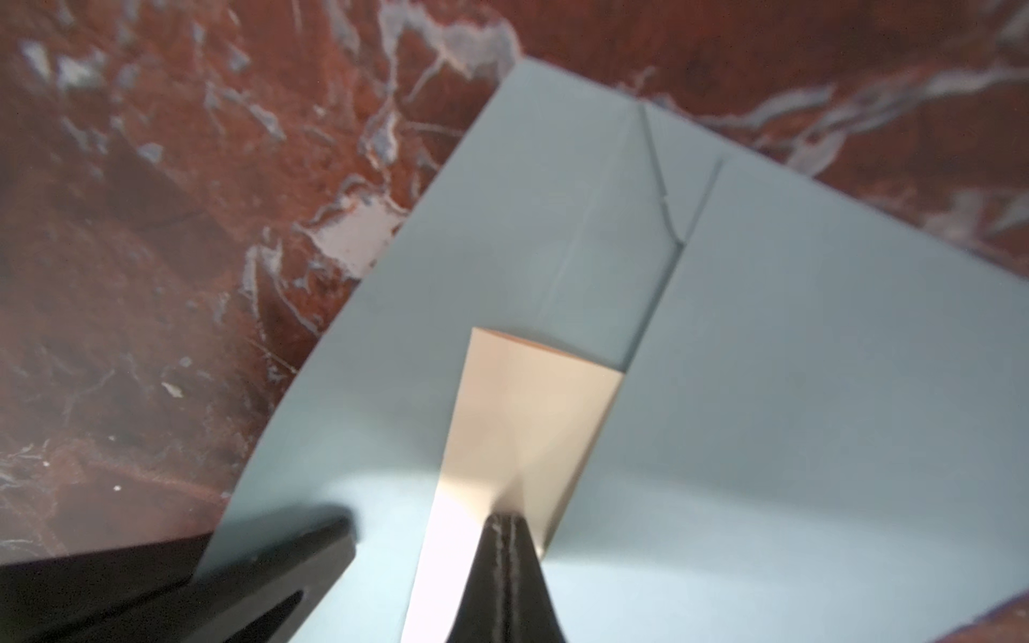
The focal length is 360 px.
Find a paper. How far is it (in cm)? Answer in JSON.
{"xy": [534, 396], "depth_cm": 7.8}
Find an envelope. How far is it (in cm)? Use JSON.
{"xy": [802, 496], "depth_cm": 7.4}
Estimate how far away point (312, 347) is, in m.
0.09
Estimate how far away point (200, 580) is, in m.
0.07
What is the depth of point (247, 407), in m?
0.10
